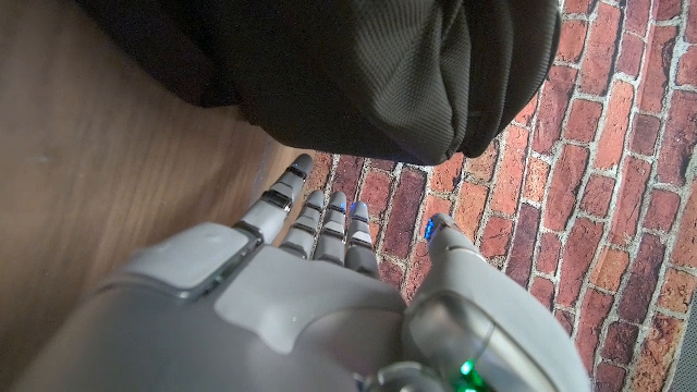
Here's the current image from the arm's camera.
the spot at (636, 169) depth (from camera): 538 millimeters
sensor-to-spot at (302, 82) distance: 106 millimeters
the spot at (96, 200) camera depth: 94 millimeters
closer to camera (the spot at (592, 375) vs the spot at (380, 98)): The spot at (380, 98)
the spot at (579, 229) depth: 547 millimeters
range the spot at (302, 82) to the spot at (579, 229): 702 millimeters
